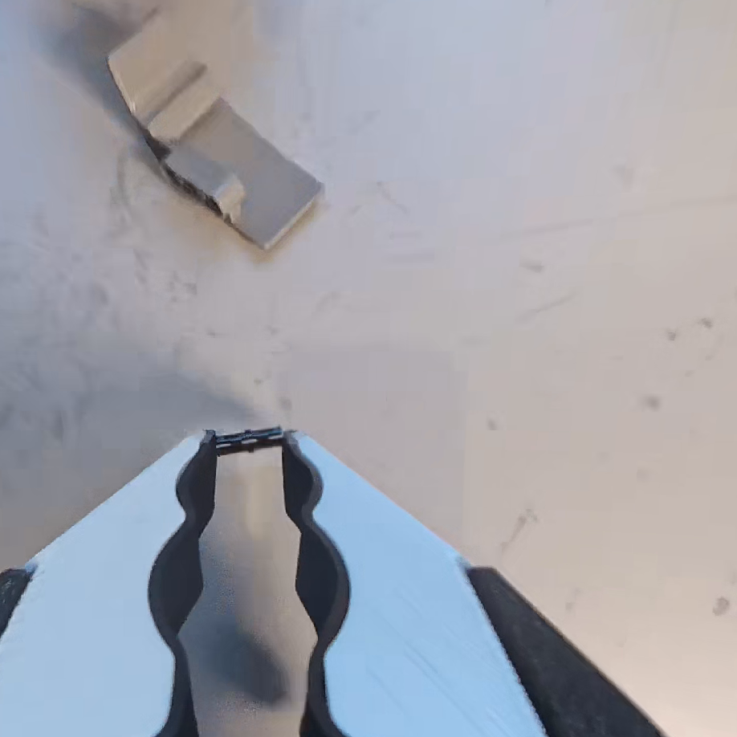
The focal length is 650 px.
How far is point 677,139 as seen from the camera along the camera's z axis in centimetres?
21.4

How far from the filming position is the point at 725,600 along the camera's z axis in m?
0.173

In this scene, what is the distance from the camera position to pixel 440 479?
16.8 cm

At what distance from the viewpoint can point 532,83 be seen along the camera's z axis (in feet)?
0.693

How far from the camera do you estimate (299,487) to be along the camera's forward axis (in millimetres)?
125

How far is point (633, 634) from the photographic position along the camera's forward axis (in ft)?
0.541

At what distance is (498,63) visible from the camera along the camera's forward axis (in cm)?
21.1
